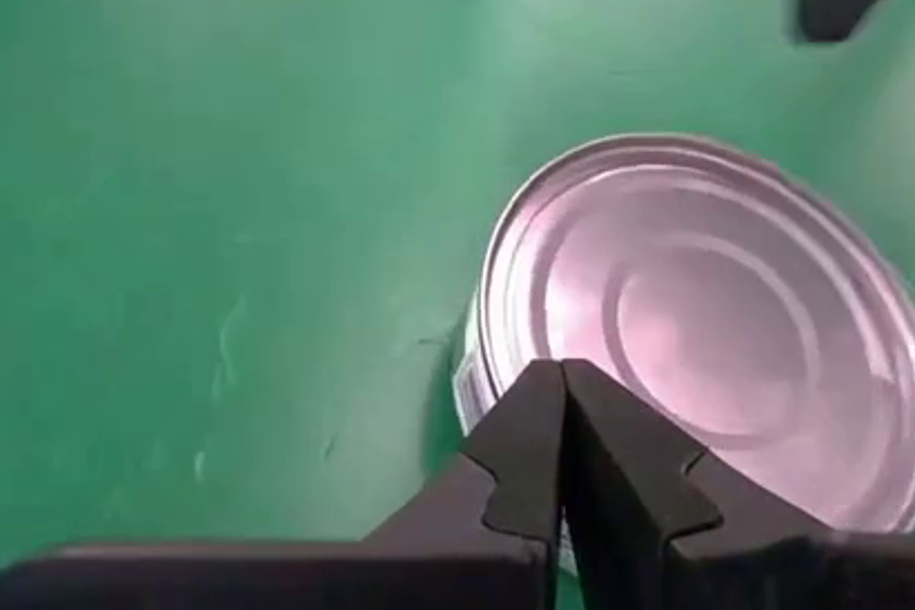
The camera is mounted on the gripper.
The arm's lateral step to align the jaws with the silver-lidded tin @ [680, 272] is 2.0 cm right.
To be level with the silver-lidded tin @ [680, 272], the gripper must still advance 1.8 cm.
